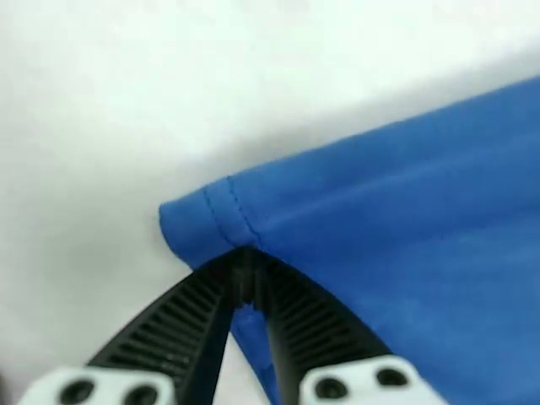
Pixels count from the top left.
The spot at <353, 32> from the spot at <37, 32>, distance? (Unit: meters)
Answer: 0.084 meters
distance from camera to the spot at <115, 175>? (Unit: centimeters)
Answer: 11.2 centimeters
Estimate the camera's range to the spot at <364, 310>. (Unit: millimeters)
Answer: 136 millimeters
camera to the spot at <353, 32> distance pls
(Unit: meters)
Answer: 0.103 meters
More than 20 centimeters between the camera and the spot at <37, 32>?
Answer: no
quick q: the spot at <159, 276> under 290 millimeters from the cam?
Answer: yes
